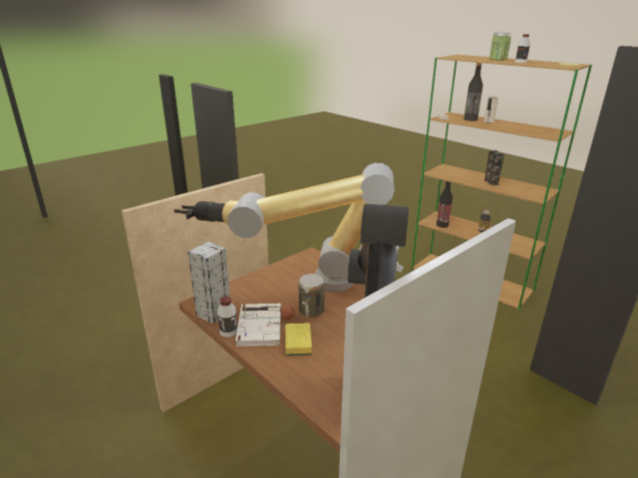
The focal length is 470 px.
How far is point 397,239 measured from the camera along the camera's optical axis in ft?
3.02

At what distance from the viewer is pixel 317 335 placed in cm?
132.1

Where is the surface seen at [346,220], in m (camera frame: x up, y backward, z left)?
(0.056, -1.442, -0.084)

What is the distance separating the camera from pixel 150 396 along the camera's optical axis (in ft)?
6.71

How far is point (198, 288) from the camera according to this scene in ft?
4.38

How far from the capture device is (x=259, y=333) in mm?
1296

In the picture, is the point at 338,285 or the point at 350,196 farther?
the point at 338,285

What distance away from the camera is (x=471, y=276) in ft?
3.56

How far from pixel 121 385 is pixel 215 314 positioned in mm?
1044

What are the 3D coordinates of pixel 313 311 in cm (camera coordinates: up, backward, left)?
(-21.2, -137.9, 1.6)

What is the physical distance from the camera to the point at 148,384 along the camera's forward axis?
2.11 meters

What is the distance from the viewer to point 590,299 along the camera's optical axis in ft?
6.22

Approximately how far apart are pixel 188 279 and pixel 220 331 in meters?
0.57

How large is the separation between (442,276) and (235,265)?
1152 mm

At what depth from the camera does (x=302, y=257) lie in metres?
1.72

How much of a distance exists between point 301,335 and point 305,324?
0.05 meters

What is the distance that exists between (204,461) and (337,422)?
3.128 ft

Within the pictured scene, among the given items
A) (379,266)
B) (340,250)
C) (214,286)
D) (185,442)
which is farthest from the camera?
(185,442)

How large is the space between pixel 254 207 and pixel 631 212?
4.460ft

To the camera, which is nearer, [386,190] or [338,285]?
[386,190]

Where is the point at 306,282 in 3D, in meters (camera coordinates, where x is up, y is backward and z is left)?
(-0.126, -1.364, 0.036)

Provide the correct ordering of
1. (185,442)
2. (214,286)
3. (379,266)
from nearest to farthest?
(379,266)
(214,286)
(185,442)

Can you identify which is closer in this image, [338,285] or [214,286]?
[214,286]
